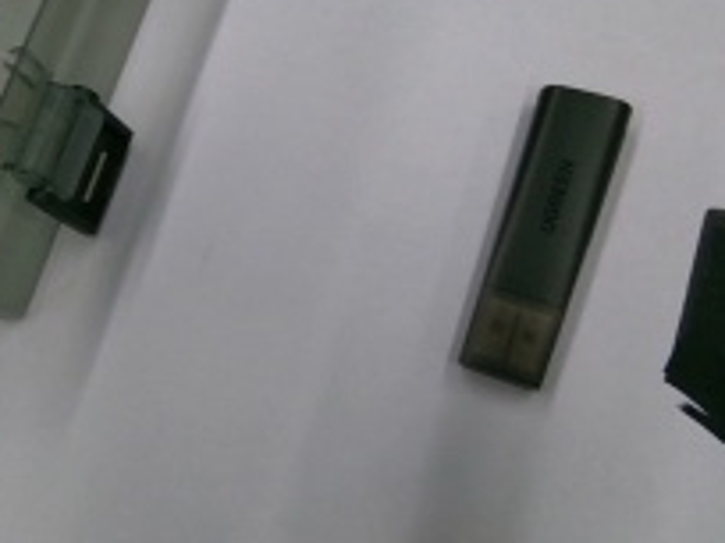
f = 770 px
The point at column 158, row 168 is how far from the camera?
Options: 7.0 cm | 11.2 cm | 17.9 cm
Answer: 17.9 cm
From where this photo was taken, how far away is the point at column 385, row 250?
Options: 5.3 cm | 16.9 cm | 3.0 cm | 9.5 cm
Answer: 16.9 cm
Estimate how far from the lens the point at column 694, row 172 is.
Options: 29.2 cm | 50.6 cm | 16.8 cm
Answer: 16.8 cm
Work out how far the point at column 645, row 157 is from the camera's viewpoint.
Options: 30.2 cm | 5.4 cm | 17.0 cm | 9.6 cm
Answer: 17.0 cm
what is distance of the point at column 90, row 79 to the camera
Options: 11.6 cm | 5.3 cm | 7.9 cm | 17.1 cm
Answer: 17.1 cm
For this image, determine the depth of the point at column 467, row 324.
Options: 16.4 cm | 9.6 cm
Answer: 16.4 cm
